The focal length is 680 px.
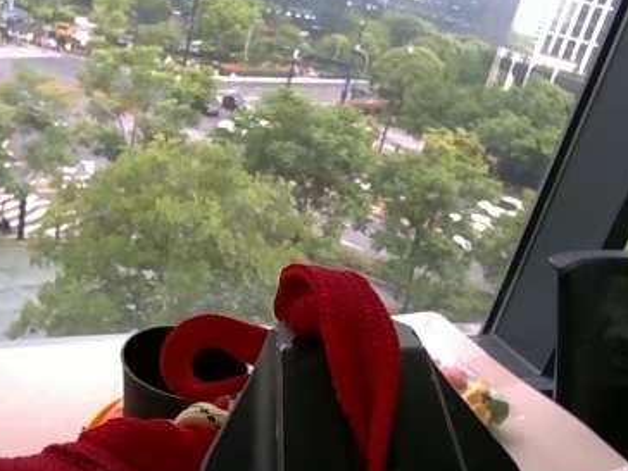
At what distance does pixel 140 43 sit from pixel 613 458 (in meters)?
0.76

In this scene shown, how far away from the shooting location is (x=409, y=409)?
71mm

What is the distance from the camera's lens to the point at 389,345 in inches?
2.97

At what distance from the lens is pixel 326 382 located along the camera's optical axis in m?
0.07

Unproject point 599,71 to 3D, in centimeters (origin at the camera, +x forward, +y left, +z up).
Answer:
(130.9, -52.2, 29.8)

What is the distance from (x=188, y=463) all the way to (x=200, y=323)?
1.66 inches

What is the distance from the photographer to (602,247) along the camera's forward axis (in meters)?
1.29

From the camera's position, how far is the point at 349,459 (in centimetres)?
6.5

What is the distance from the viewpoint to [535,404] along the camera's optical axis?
0.79 m

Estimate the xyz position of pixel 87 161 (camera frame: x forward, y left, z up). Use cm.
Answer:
(94.0, 31.3, 10.1)

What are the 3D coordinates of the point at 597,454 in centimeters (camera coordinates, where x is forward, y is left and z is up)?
(72.9, -30.4, -23.6)

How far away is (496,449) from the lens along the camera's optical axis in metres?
0.07

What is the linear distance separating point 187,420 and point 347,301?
1.34 inches

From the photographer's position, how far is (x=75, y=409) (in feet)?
1.84

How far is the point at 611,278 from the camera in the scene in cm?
98.6
